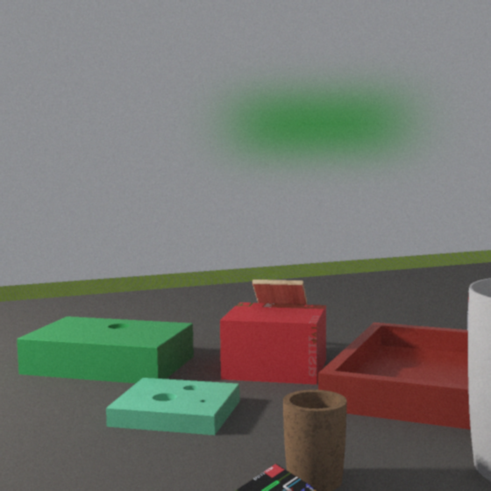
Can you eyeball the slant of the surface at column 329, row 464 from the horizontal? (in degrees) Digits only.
86
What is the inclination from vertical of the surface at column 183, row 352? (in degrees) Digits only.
0
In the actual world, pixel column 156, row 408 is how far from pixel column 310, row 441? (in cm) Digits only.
13.0
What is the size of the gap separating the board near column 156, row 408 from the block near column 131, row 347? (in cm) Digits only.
2.2
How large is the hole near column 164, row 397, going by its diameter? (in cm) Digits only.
1.6
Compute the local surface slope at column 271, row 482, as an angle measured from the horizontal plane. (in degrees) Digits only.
19
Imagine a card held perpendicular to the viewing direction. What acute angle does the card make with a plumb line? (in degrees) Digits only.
8
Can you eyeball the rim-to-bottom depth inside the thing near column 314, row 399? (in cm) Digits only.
3.7
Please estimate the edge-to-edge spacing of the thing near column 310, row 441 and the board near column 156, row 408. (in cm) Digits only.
6.9
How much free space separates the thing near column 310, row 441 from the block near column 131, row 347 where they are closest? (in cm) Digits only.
17.5
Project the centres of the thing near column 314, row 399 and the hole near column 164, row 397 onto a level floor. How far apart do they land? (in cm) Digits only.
13.3
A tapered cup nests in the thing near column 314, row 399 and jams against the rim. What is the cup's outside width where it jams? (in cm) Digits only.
2.6
